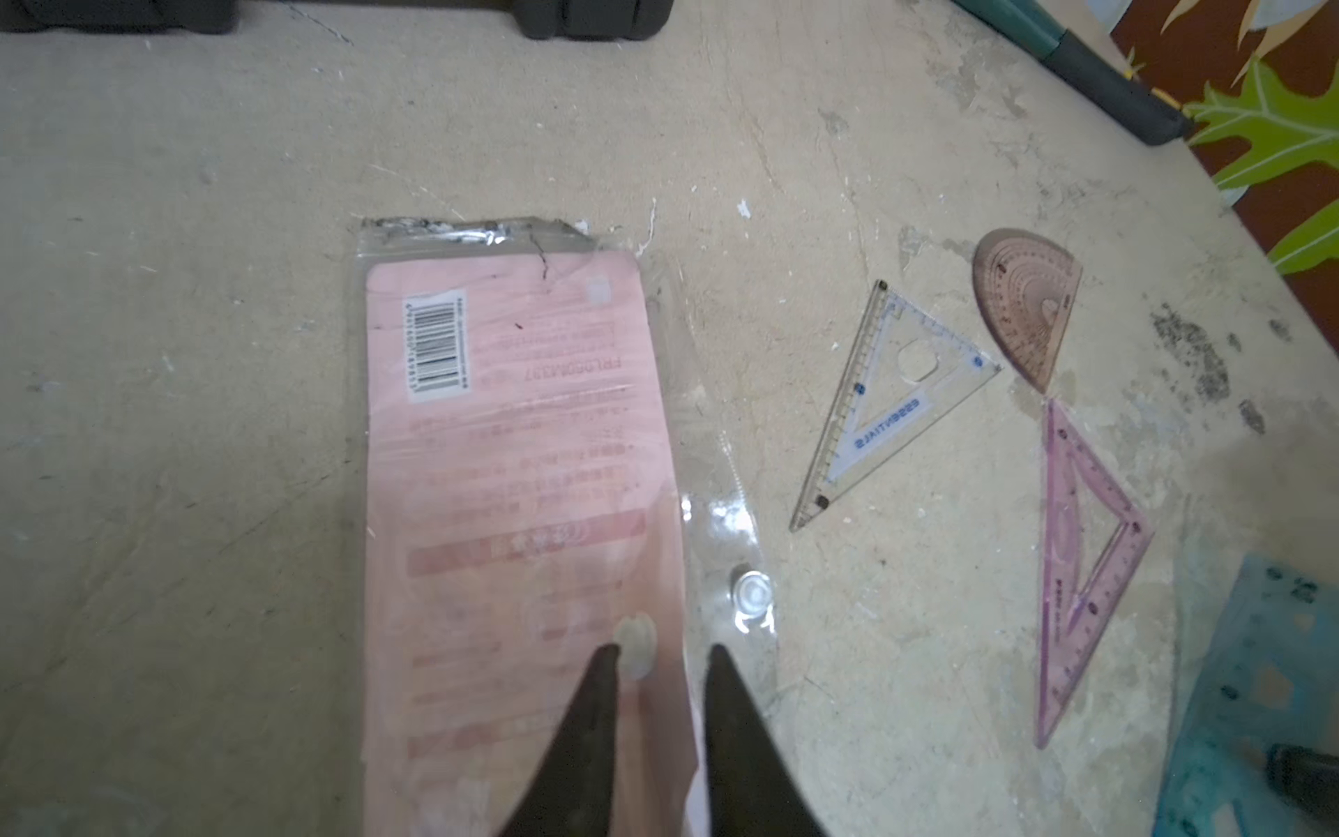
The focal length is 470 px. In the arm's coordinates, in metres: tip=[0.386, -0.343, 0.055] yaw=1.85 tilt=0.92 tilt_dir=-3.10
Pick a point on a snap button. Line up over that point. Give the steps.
Snap button: at (751, 595)
Spot straight below the gripper: (640, 670)
Error right in the picture ≈ 0.039 m
Error up in the picture ≈ 0.018 m
Picture right, in the arm's axes = (cos(yaw), sin(yaw)) = (cos(1.85), sin(1.85)) = (-0.276, 0.961)
Picture up, in the arm's axes = (-sin(yaw), cos(yaw)) = (-0.961, -0.276)
Move = error right · picture right + error up · picture up = 0.039 · (-0.276, 0.961) + 0.018 · (-0.961, -0.276) = (-0.028, 0.033) m
New position = tip + move = (0.386, -0.343) + (-0.028, 0.033) = (0.358, -0.310) m
Distance to move = √((-0.028)² + 0.033²) = 0.043 m
Lined up before moving (within 0.02 m)? 0.043 ≥ 0.02, so no
